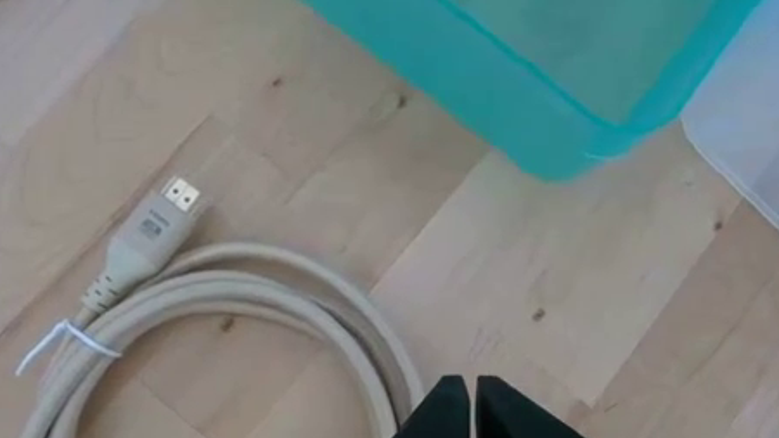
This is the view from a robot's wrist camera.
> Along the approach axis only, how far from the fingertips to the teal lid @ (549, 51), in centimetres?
15.8 cm.
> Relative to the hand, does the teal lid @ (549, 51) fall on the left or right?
Right.
